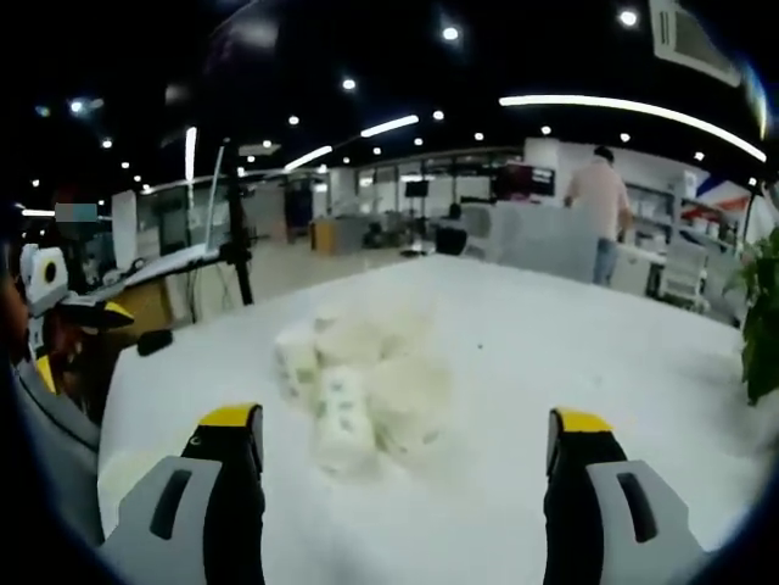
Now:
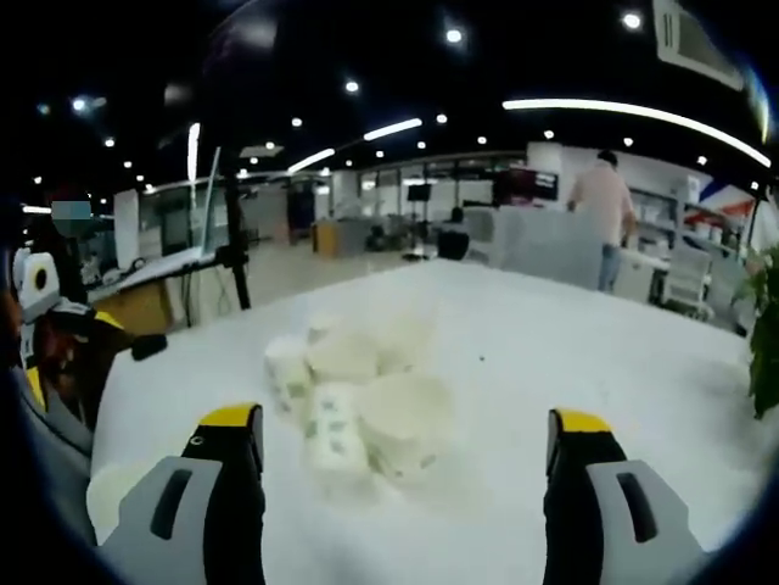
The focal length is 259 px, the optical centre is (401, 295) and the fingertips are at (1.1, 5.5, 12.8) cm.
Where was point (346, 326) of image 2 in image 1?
[351, 315]
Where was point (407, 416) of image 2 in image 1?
[410, 393]
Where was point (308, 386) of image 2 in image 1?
[316, 372]
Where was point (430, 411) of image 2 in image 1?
[432, 393]
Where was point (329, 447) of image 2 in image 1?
[338, 425]
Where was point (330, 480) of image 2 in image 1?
[338, 458]
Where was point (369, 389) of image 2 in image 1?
[374, 372]
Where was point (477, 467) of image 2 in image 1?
[477, 447]
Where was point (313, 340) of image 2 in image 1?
[320, 329]
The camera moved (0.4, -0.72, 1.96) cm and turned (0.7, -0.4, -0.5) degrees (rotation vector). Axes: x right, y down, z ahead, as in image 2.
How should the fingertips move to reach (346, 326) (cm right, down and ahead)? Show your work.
Same point in image 1: (351, 315)
Lens distortion: small
Corrected for the turn = (351, 315) rotated by (-0.7, 0.4, 0.5) degrees = (353, 318)
Parallax in y = 318 − 326 = -8 px, too small to triangulate
Depth by eye ≈ 30.3 cm
Right of the camera ≈ -6.6 cm
Down from the camera ≈ 3.6 cm
From the fingertips = (right, down, depth) − fingertips = (-6.6, 3.6, 30.3) − (1.1, 5.5, 12.8) = (-7.7, -1.9, 17.5) cm
Between the fingers? no
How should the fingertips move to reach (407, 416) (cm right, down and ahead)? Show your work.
Same point in image 1: (410, 393)
Lens distortion: too large to triangulate
Depth by eye ≈ 17.1 cm
Right of the camera ≈ 0.4 cm
Down from the camera ≈ 8.6 cm
From the fingertips = (right, down, depth) − fingertips = (0.4, 8.6, 17.1) − (1.1, 5.5, 12.8) = (-0.7, 3.1, 4.3) cm
Between the fingers? no
